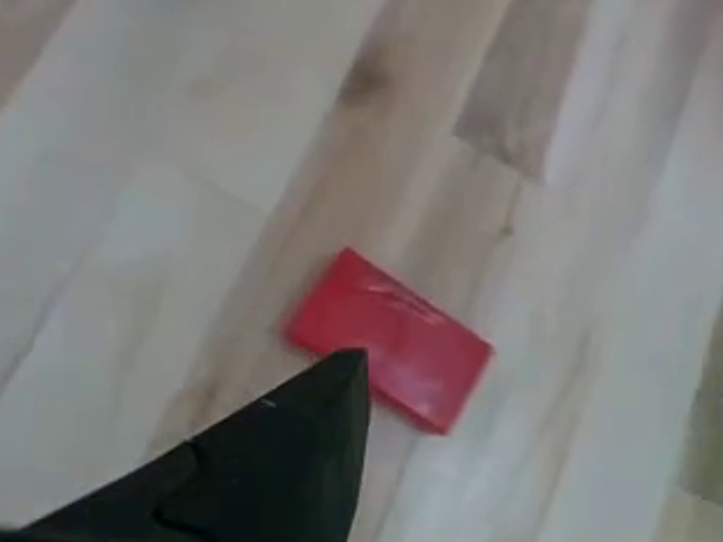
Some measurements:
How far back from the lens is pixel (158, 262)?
Approx. 0.254 meters
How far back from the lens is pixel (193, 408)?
Approx. 0.247 meters
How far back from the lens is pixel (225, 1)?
Approx. 0.274 meters
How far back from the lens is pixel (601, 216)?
Approx. 0.288 meters
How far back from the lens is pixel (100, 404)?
Approx. 0.243 meters
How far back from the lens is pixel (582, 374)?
Approx. 0.274 meters
